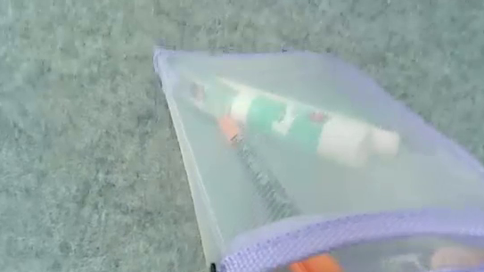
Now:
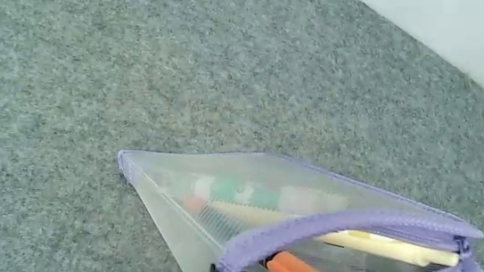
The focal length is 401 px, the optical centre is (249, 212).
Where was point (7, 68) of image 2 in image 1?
[1, 11]
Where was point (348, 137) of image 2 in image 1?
[396, 42]
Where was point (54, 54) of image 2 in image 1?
out of view
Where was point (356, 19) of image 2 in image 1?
out of view
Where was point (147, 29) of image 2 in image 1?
out of view
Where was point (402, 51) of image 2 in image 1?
out of view
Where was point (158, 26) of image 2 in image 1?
out of view
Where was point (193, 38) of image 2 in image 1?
out of view
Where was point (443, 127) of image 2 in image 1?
out of view
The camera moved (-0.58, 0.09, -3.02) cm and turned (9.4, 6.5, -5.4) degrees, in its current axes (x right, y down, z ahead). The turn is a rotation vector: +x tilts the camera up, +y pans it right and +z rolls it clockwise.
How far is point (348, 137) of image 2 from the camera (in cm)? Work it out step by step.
In image 1: (396, 42)
Lens distortion: small
With the camera's turn undone = (396, 42) rotated by (-9.4, -6.5, 5.4) degrees = (351, 131)
Parallax in y = 131 - 137 = -6 px, too small to triangulate
Depth: about 37.8 cm
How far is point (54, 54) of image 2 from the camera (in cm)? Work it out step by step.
In image 1: out of view, so can't triangulate
Depth: about 30.2 cm
